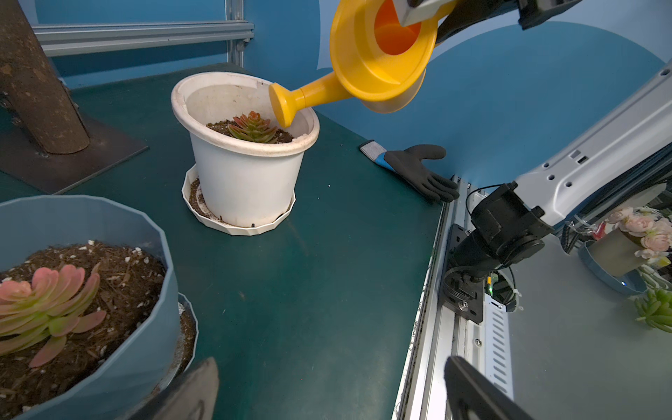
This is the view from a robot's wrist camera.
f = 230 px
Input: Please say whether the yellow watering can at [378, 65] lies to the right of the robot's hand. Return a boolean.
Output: True
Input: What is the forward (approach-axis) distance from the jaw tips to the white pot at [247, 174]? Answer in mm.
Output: 200 mm.
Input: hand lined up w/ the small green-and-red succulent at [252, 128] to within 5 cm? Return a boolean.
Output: False
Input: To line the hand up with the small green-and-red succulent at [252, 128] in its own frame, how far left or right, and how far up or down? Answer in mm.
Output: Left 97 mm and up 60 mm.
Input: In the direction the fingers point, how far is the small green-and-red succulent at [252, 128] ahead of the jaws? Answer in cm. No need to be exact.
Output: 25 cm.
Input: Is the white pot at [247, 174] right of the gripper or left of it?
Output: Left.
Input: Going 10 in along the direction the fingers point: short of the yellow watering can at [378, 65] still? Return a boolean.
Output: False
